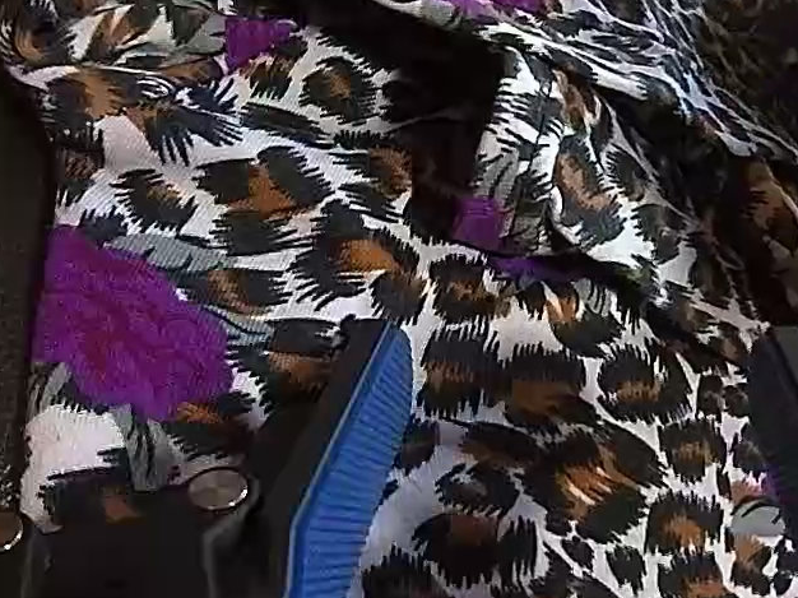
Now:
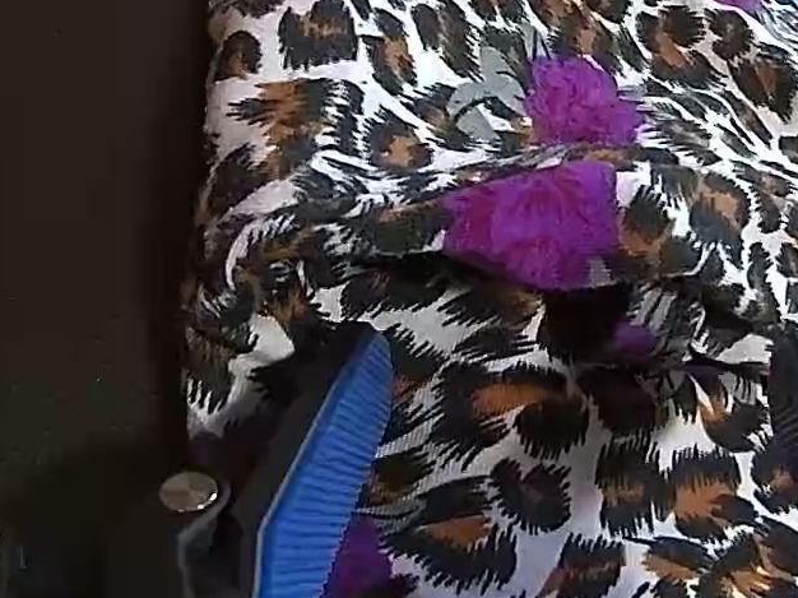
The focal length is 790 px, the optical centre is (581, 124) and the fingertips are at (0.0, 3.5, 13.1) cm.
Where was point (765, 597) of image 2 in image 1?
[605, 498]
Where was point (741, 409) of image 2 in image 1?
[593, 319]
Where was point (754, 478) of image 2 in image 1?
[600, 384]
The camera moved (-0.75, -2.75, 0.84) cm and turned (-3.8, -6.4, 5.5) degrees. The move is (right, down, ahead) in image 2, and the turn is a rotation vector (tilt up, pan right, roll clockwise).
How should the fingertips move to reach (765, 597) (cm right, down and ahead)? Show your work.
Match in image 1: (605, 498)
Lens distortion: too large to triangulate
Estimated depth ≈ 11.8 cm
Right of the camera ≈ 3.2 cm
Down from the camera ≈ 8.3 cm
From the fingertips = (right, down, depth) - fingertips = (3.2, 8.3, 11.8) - (0.0, 3.5, 13.1) = (3.2, 4.8, -1.3) cm
Between the fingers? no
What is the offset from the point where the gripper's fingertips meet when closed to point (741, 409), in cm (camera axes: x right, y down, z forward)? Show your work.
Match in image 1: (593, 319)
Lens distortion: too large to triangulate
Estimated depth ≈ 14.4 cm
Right of the camera ≈ 3.1 cm
Down from the camera ≈ 5.5 cm
From the fingertips = (right, down, depth) - fingertips = (3.1, 5.5, 14.4) - (0.0, 3.5, 13.1) = (3.1, 2.0, 1.3) cm
Between the fingers? no
